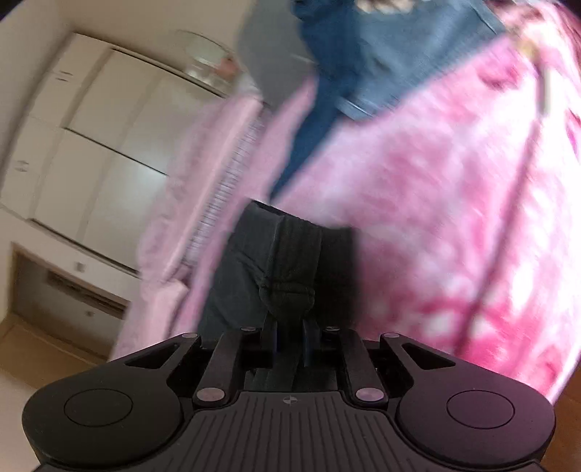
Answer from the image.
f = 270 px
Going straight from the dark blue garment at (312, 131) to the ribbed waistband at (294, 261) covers 0.299 m.
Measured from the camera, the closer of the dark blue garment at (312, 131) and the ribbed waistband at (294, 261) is the ribbed waistband.
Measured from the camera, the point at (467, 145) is 0.139 m away.
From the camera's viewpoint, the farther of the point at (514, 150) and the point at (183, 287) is the point at (183, 287).
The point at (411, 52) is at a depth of 0.198 m.
